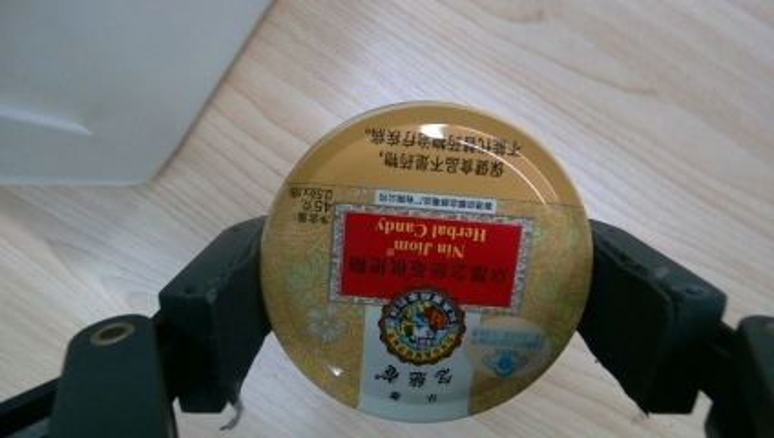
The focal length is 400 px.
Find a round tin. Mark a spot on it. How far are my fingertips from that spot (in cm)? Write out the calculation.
Where the fingertips would meet: pixel (417, 241), depth ≈ 11.2 cm
Round tin: pixel (426, 258), depth ≈ 7.9 cm
Forward = object depth − fingertip depth = 7.9 − 11.2 = -3.3 cm
Right of the fingertips ≈ -0.1 cm
Down from the fingertips ≈ 0.1 cm
Total distance = √(forward² + right² + down²) = √((-3.3)² + (-0.1)² + 0.1²) = 3.3 cm
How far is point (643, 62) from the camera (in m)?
0.188
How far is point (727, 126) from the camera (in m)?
0.190
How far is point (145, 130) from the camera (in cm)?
16.0
